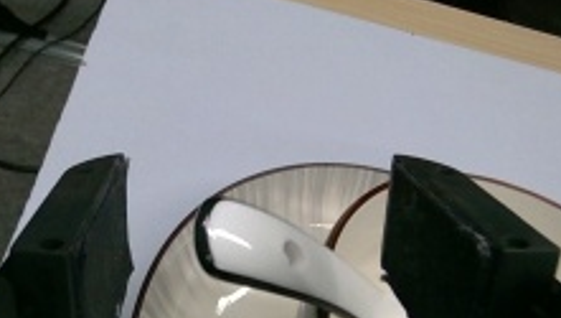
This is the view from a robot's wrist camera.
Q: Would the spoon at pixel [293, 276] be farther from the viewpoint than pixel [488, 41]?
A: no
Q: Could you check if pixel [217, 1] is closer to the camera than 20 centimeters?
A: no
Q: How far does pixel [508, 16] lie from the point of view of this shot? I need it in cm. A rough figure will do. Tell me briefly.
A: Pixel [508, 16] appears at a camera distance of 103 centimeters.
